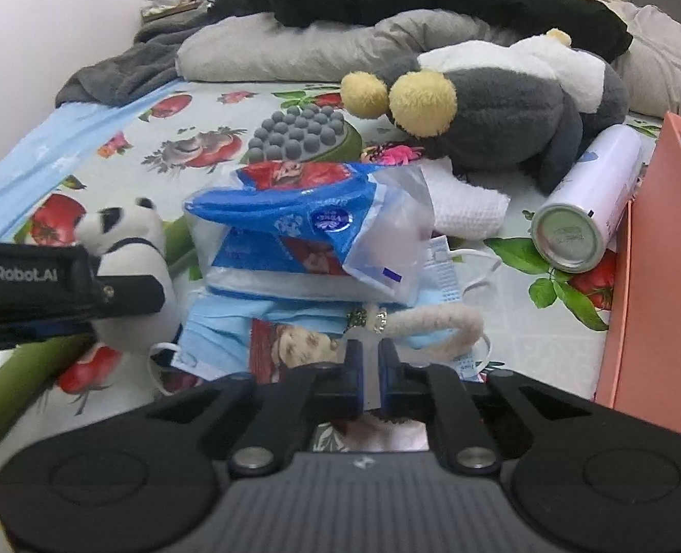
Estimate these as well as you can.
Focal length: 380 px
Input: Tell me if the surface at column 665, row 260 is nearer to the camera than 0.32 meters.
Output: yes
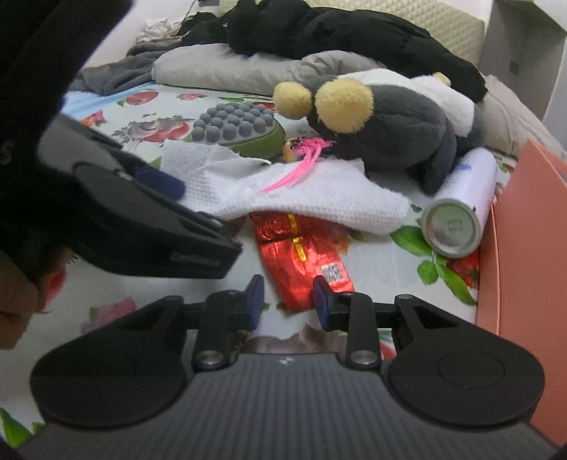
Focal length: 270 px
Input: Tell me if the surface at column 486, row 320 is nearer to the camera than 0.077 meters.
Output: no
